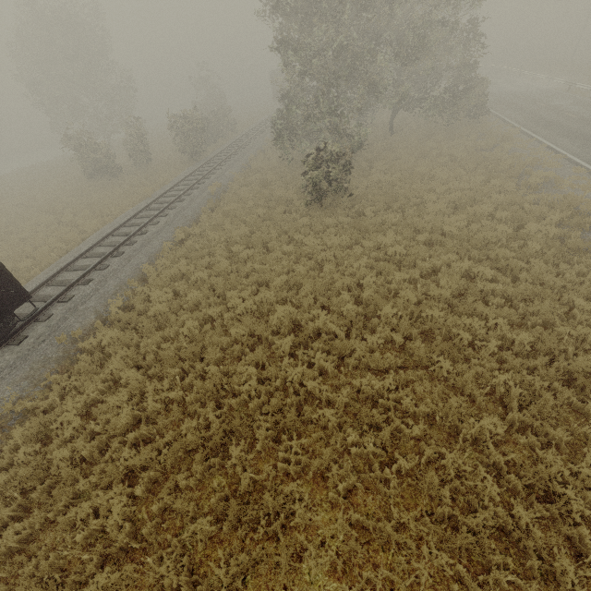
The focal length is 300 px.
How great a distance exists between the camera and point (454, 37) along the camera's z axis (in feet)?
65.1

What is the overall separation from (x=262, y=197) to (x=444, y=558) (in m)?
16.7

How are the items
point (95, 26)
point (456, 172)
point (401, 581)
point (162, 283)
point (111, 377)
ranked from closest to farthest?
point (401, 581) → point (111, 377) → point (162, 283) → point (456, 172) → point (95, 26)

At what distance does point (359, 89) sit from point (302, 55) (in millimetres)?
3675

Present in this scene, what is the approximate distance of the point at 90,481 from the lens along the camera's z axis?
20.9 ft

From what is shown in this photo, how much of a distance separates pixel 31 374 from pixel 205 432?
18.8 feet

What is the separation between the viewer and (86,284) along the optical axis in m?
11.6

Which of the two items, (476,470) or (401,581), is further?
(476,470)

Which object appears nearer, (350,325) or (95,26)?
(350,325)

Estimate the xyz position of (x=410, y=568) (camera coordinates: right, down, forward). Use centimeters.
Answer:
(181, 431, 466)

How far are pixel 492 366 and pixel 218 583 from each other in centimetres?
688

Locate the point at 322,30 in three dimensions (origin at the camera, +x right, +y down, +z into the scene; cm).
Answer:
(138, -1341, 1493)

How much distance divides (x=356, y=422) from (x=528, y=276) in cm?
735

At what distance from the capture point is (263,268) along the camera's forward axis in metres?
11.6

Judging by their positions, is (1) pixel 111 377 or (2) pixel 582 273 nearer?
(1) pixel 111 377

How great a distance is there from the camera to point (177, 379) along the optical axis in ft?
25.6

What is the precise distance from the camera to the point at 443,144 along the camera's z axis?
19.8 m

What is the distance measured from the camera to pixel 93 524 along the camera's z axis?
5.45 m

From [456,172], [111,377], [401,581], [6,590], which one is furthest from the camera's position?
[456,172]

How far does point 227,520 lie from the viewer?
17.5ft

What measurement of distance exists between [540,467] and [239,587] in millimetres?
5294

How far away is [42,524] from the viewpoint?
5840mm
